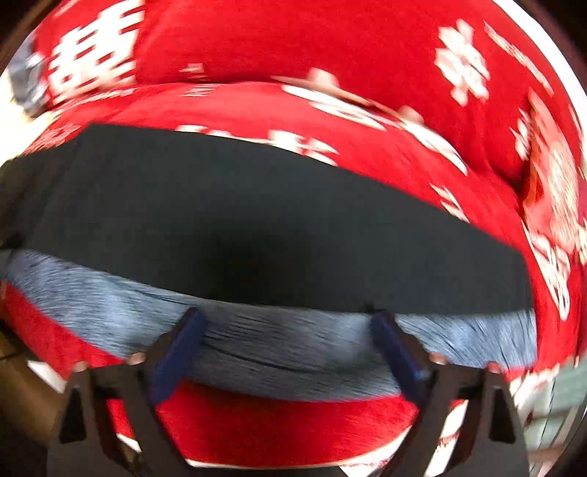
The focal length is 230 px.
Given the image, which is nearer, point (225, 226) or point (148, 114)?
point (225, 226)

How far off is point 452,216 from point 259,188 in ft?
0.57

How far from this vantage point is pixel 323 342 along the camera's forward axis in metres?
0.11

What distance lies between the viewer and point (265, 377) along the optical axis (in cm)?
10.2

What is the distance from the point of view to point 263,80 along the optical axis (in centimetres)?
34.4

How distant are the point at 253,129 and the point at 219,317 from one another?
19.7cm

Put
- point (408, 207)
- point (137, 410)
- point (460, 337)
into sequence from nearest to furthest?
point (137, 410) → point (460, 337) → point (408, 207)

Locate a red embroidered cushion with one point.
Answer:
(553, 190)

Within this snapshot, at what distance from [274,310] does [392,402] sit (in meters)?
0.10

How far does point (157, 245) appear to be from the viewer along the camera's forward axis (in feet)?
0.38

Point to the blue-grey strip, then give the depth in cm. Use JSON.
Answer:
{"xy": [294, 352], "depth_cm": 10.7}

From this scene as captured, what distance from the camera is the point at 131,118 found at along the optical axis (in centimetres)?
22.5

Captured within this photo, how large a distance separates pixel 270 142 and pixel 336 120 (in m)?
0.14

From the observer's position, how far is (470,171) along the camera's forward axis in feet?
1.07

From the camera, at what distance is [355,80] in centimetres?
31.7

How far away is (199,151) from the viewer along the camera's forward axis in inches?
5.94

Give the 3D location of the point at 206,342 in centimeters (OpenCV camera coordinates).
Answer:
(-4.2, 4.7, 10.2)

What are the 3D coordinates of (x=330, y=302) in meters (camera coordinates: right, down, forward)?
(0.022, 0.028, 0.118)

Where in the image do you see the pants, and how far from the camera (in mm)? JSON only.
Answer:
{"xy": [257, 227], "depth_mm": 131}

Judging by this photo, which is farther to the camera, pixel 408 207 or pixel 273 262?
pixel 408 207
